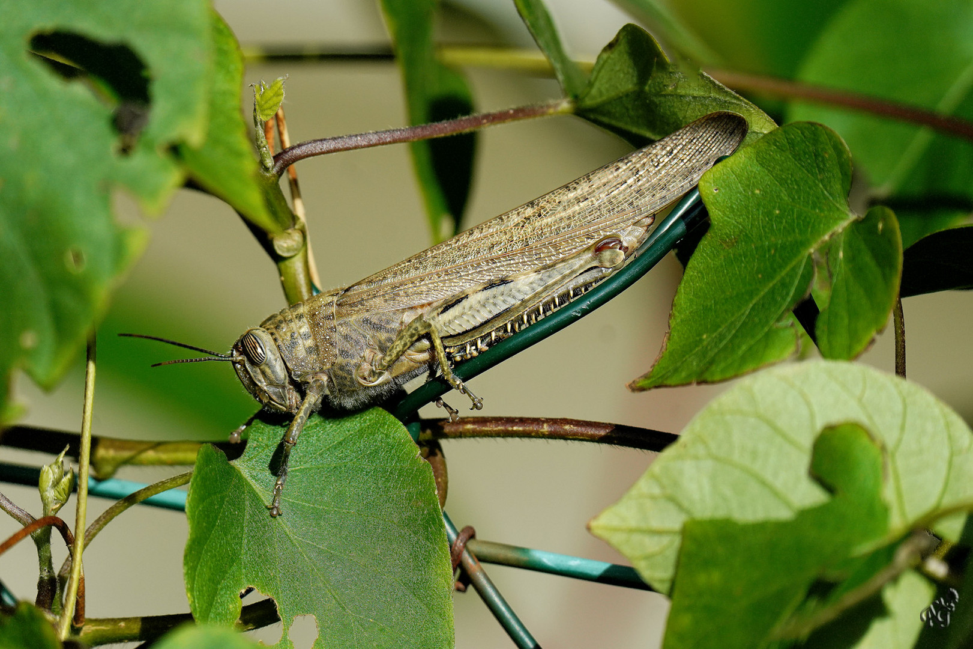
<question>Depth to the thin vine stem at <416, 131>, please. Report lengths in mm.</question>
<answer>About 100 mm from the camera.</answer>
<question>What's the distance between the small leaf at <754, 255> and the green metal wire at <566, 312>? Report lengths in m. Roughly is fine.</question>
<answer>~0.02 m</answer>
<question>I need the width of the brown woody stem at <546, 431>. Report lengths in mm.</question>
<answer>Approximately 2 mm.</answer>
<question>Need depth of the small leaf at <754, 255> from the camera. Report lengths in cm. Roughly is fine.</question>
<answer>It's 8 cm away.</answer>
